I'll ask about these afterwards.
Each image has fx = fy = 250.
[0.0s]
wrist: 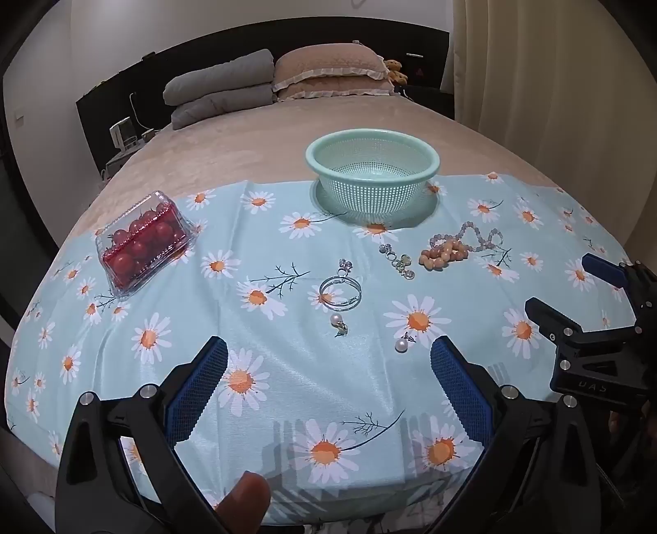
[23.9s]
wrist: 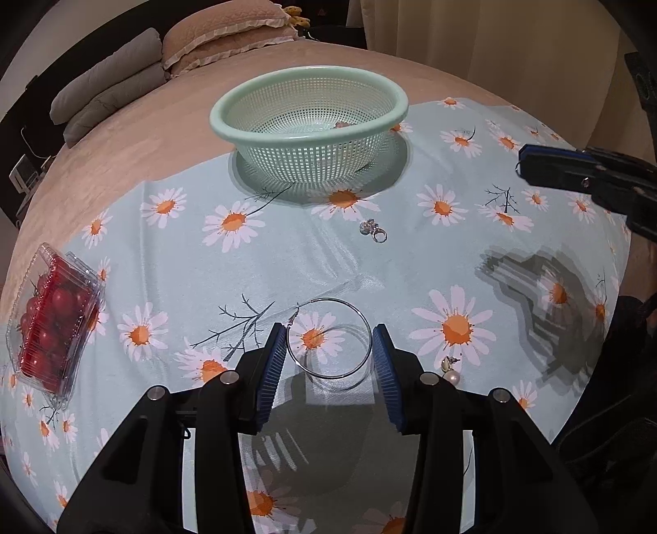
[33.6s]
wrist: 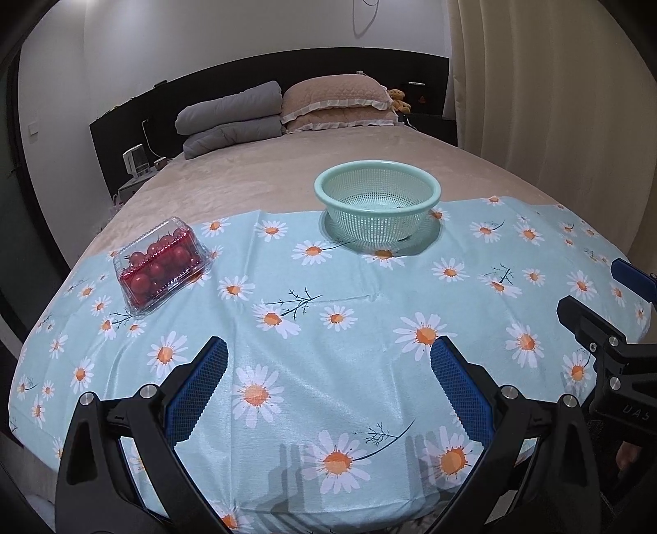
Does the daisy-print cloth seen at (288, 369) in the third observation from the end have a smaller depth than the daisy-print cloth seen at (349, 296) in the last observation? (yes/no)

yes

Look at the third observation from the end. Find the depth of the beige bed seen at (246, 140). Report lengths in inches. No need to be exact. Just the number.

26

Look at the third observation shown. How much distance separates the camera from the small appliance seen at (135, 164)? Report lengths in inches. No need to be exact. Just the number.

50

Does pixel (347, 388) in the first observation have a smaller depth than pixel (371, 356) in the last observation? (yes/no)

yes

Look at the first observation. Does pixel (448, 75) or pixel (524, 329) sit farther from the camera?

pixel (448, 75)

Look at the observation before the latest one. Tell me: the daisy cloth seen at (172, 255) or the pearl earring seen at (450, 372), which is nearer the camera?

pearl earring

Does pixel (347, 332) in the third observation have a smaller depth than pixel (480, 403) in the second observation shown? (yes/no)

no

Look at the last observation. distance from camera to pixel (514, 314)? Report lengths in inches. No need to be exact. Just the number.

10

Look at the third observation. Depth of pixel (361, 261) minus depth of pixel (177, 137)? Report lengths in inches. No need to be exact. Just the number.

-43

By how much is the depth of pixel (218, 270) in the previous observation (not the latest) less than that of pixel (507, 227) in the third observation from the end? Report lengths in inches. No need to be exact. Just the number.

6

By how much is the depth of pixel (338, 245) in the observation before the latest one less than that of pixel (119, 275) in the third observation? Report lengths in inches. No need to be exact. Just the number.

3

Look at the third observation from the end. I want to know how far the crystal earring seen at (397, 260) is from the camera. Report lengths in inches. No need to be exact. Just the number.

12

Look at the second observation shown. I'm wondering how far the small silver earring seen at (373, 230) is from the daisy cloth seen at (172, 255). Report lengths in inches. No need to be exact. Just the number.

7

